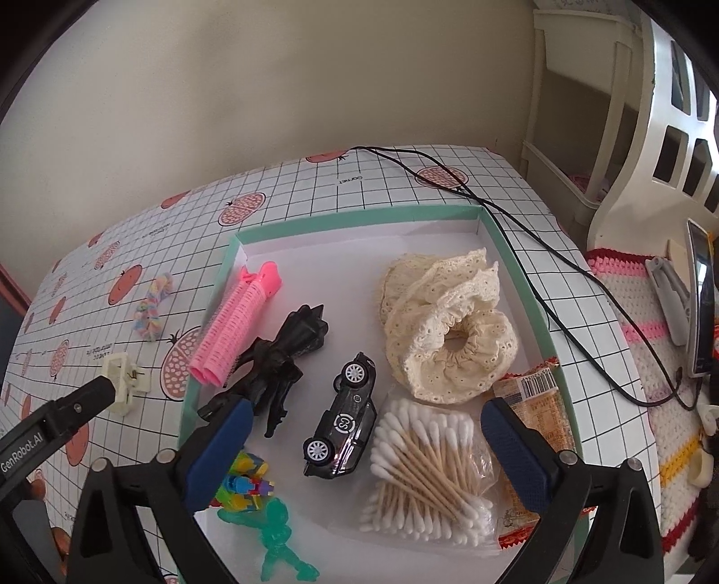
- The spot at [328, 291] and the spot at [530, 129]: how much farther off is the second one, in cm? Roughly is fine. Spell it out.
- Twelve centimetres
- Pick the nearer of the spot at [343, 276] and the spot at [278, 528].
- The spot at [278, 528]
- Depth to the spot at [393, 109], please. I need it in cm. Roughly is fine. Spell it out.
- Thirty-six centimetres
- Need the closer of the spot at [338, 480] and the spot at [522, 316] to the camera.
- The spot at [338, 480]
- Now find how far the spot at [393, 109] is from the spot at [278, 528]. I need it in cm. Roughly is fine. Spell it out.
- Fifty-three centimetres
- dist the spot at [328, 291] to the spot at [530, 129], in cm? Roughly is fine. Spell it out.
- Forty-six centimetres
